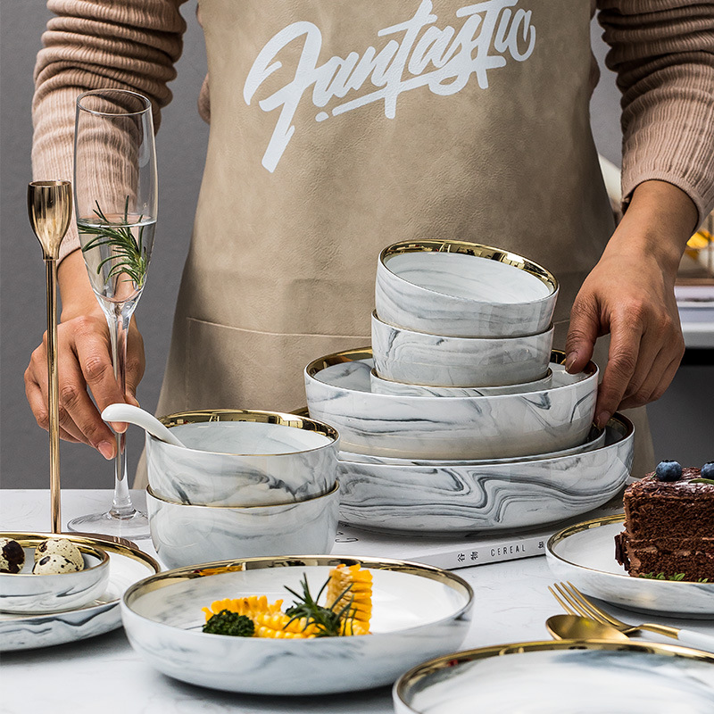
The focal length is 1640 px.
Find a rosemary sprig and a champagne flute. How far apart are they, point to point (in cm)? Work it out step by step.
Rosemary sprig: pixel (119, 246), depth ≈ 104.8 cm
Champagne flute: pixel (115, 246), depth ≈ 105.0 cm
Gap in the image plane ≈ 0.3 cm
Depth gap = 105.0 − 104.8 = 0.2 cm
Distance = √(gap in the image plane² + depth gap²) = √(0.3² + 0.2²) = 0.4 cm
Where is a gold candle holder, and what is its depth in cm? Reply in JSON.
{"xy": [49, 237], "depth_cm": 94.9}
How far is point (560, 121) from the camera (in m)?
1.310
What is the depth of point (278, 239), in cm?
130.3
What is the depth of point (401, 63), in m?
1.256
